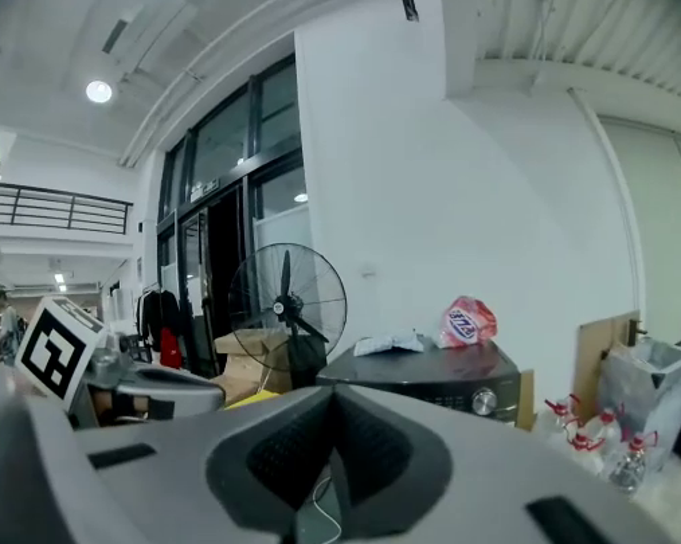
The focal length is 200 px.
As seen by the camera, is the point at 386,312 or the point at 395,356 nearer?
the point at 395,356

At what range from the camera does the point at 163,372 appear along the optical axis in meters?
0.169

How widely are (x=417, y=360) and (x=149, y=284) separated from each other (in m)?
4.404

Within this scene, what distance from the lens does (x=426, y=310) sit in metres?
1.189

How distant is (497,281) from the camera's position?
3.401 feet

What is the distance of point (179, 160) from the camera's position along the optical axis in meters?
3.215

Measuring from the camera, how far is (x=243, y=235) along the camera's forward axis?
7.072 feet

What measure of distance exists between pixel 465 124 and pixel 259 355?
2.265 m

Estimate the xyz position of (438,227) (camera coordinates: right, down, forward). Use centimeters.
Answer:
(60.7, -27.9, 118.8)

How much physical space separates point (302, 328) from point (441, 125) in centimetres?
165.4

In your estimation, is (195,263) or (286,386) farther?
(195,263)

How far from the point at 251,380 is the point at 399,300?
127.4 centimetres

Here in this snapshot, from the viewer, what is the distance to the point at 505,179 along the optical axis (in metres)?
1.032

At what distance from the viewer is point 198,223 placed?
2504 mm

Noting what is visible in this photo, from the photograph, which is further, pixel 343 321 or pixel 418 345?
pixel 343 321

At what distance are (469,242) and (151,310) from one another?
3687 mm

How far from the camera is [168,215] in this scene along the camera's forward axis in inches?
116.33

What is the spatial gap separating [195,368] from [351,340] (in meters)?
2.789

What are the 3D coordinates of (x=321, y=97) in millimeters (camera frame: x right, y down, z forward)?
(-157, -1603, 1548)

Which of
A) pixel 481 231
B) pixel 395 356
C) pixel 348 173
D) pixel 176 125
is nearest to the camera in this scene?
pixel 395 356

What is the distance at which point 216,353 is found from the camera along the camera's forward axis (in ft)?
7.402

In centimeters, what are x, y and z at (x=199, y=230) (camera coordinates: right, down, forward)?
(-196.5, -61.1, 247.2)

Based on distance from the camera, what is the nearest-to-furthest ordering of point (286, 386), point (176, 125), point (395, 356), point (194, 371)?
point (395, 356) < point (286, 386) < point (194, 371) < point (176, 125)
